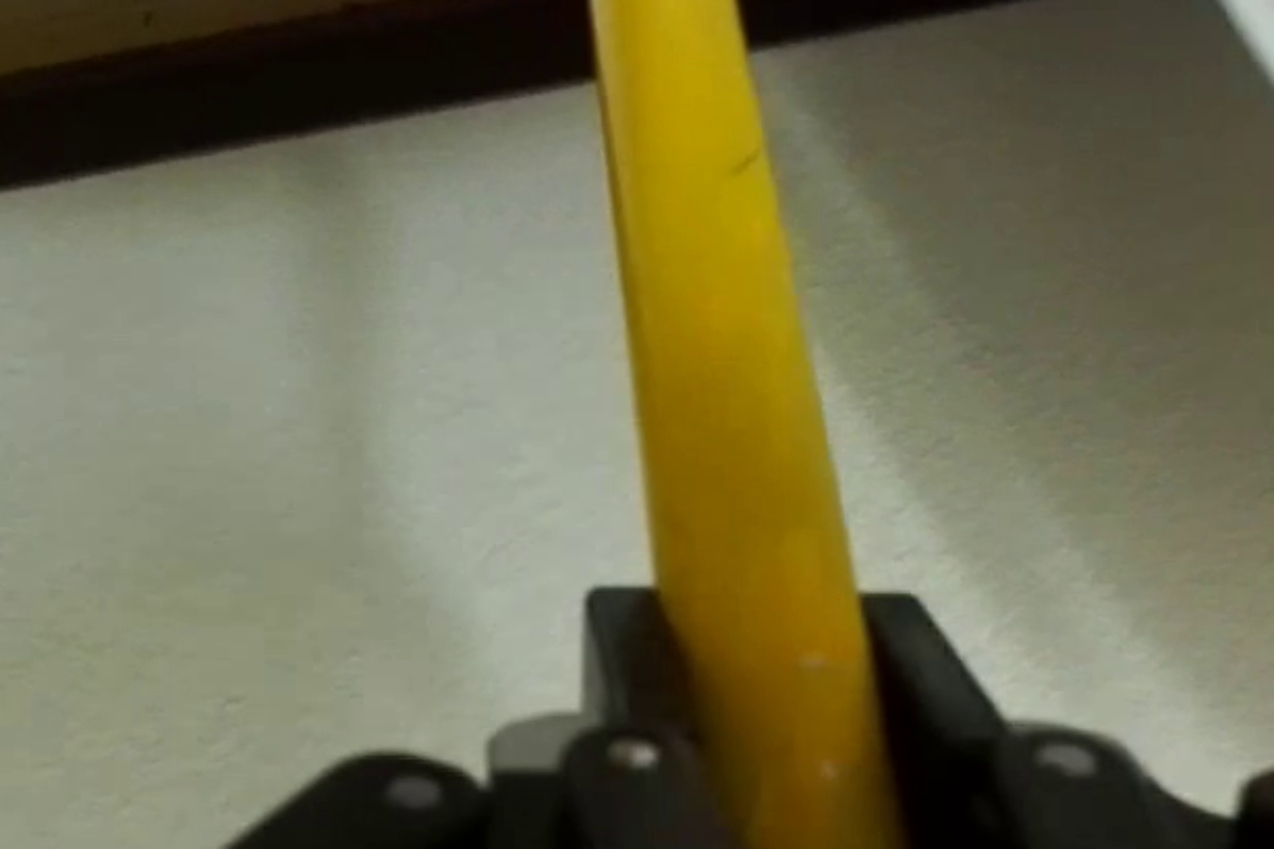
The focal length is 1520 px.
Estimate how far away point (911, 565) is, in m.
0.652
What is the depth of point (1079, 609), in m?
0.629
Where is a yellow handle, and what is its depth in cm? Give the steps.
Position in the image: (739, 476)
Edges: (638, 413), (811, 378)
Size in pixels = √((811 - 638)² + (413 - 378)²) = 177 px
True size ≈ 1.9 cm
Distance from the camera = focal length · true size / size in pixels = 1520 · 1.9 / 177 = 16.3 cm
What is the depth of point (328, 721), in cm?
63.8
